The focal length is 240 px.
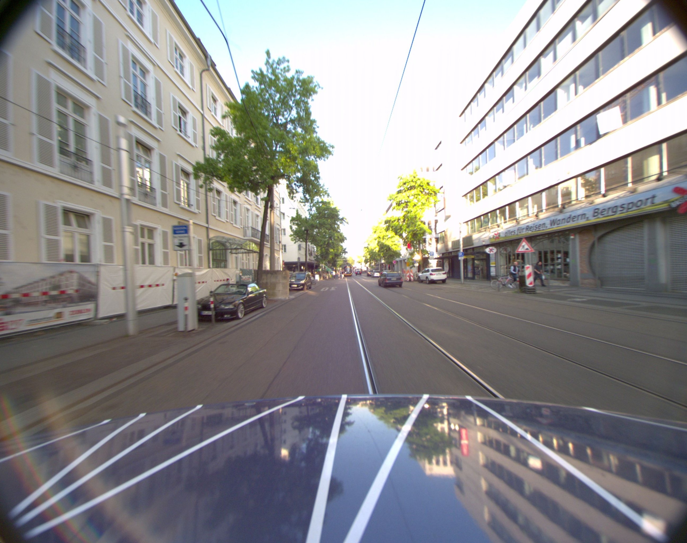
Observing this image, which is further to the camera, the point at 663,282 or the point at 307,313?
the point at 663,282

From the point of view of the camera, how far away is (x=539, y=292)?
552 inches

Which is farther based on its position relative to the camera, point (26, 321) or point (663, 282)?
point (663, 282)

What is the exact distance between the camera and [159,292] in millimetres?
10748

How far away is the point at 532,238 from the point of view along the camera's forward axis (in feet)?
60.2

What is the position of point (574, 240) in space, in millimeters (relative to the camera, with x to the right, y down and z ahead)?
(14235, -2078, 14969)

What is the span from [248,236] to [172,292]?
1286cm

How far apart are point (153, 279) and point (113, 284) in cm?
177

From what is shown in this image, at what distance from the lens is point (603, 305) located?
30.8ft

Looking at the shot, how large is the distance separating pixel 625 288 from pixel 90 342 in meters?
22.2

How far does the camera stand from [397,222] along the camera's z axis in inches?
1360

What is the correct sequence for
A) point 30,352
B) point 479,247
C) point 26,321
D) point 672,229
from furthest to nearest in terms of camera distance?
point 479,247 > point 672,229 > point 26,321 > point 30,352

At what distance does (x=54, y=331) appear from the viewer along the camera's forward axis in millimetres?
7288

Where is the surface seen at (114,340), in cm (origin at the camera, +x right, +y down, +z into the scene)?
(-632, 182, 661)

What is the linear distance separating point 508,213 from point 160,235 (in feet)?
81.1

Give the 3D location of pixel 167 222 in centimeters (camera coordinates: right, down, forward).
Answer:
(-920, -265, 1249)

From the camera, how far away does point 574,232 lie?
14.9 metres

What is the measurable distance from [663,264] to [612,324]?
8452 millimetres

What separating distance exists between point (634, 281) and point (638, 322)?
11.8 m

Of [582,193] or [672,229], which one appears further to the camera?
[582,193]

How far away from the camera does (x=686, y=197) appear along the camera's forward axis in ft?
31.4

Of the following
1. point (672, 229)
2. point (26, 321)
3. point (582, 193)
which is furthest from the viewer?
point (582, 193)

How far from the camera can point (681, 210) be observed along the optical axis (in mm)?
9693
